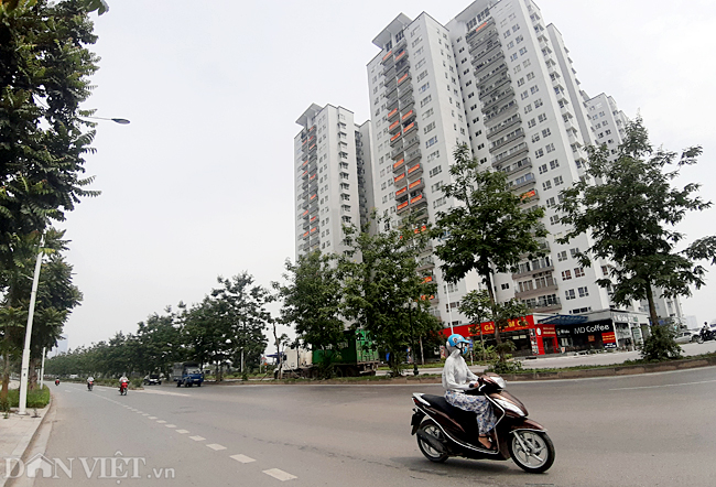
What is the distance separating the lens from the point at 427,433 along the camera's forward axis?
527 centimetres

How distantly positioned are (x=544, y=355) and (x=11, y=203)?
47.1 meters

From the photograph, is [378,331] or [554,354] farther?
[554,354]

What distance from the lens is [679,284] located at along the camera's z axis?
14.6 meters

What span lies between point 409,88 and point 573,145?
29.5 metres

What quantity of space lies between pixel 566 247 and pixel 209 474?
54704mm

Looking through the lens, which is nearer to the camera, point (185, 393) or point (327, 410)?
point (327, 410)

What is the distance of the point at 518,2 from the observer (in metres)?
62.4

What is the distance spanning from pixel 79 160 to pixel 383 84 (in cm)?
7504

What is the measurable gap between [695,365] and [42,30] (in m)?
21.2

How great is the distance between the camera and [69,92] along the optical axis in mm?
7738

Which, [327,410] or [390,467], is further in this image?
[327,410]

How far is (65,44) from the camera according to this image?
24.4 feet

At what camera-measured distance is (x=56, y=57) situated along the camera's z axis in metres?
7.50

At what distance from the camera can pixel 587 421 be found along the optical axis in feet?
23.0

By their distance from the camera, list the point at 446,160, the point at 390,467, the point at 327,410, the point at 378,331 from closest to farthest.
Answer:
the point at 390,467 < the point at 327,410 < the point at 378,331 < the point at 446,160

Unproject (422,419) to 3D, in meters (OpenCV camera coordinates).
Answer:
(0.90, 2.45, 5.37)

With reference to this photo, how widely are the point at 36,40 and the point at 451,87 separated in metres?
69.2

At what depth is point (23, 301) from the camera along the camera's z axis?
18266mm

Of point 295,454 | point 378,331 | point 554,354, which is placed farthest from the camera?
point 554,354

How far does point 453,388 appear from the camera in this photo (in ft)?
16.5

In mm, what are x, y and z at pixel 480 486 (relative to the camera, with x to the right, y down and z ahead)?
(1320, 2610, 4133)

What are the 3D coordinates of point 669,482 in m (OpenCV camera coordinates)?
(3.07, 2.36, 3.80)
